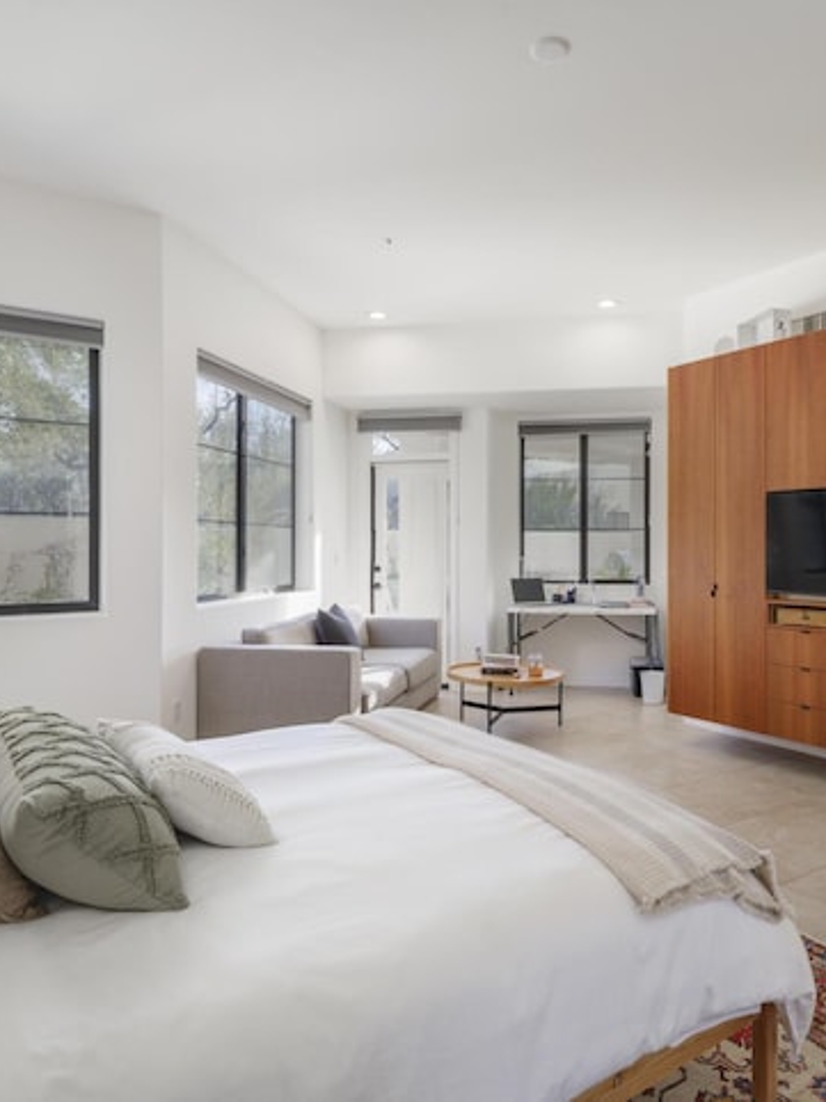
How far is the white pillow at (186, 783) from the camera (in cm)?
148.6
